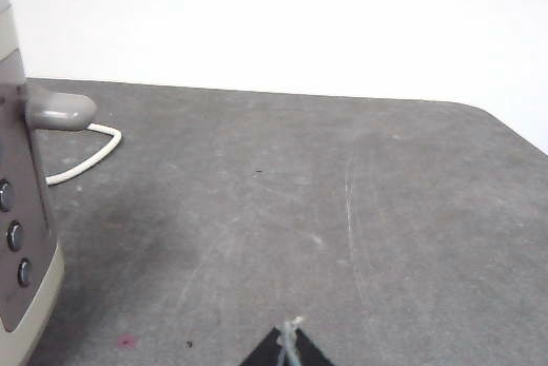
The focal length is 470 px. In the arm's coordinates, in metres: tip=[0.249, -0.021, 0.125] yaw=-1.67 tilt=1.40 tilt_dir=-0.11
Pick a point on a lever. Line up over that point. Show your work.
Lever: pixel (59, 111)
Where the gripper would land: below the image
Gap right in the image ≈ -0.113 m
Gap up in the image ≈ 0.122 m
Image right, in the arm's axes = (cos(yaw), sin(yaw)) = (cos(-1.67), sin(-1.67)) = (-0.099, -0.995)
Image up, in the arm's axes = (-sin(yaw), cos(yaw)) = (0.995, -0.099)
Move = gap right × image right + gap up × image up = -0.113 × (-0.099, -0.995) + 0.122 × (0.995, -0.099) = (0.133, 0.100) m
Goal = tip + move = (0.249, -0.021) + (0.133, 0.100) = (0.382, 0.079) m
Length of the move = √(0.133² + 0.100²) = 0.166 m
Lined up before the move (within 0.02 m)? 0.166 ≥ 0.02, so no
